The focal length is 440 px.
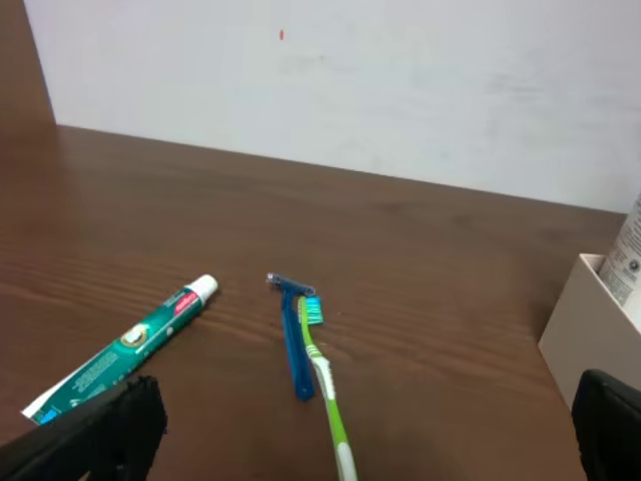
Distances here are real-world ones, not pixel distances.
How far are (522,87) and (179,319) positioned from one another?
466 mm

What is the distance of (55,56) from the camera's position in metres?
0.64

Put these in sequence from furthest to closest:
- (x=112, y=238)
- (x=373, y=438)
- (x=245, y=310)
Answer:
(x=112, y=238), (x=245, y=310), (x=373, y=438)

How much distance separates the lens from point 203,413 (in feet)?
0.92

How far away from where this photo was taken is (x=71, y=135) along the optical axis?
671mm

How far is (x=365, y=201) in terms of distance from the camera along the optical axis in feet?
1.80

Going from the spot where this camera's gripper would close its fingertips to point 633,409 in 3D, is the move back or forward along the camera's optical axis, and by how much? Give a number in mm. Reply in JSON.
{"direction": "back", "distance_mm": 24}

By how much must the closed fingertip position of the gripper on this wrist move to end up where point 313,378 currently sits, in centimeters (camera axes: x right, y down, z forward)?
(-1.2, 6.3, 21.0)

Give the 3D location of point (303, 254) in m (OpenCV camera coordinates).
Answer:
(-0.016, 0.014, 0.439)

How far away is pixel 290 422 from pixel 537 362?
19.7cm

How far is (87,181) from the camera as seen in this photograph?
549 millimetres

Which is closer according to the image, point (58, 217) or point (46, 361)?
point (46, 361)

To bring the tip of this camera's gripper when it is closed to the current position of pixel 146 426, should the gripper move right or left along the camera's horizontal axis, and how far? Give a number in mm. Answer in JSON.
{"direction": "left", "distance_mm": 43}

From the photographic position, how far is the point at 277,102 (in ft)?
1.95

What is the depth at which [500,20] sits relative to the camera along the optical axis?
480 millimetres

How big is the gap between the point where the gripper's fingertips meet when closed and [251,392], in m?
0.22

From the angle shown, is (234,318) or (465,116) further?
(465,116)

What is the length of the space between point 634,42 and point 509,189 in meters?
0.22

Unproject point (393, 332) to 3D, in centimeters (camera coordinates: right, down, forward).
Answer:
(6.0, 7.5, 35.0)

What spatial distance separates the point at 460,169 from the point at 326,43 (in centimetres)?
24.0

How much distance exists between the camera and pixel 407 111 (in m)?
0.56

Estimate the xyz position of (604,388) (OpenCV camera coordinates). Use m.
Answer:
(0.055, 0.029, 0.080)

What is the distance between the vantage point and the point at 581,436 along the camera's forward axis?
0.289ft

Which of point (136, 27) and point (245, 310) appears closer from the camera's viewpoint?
point (245, 310)

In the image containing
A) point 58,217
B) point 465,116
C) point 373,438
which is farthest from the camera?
point 465,116

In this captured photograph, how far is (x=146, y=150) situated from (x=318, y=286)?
0.39 meters

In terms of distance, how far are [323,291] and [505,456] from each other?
19.3 cm
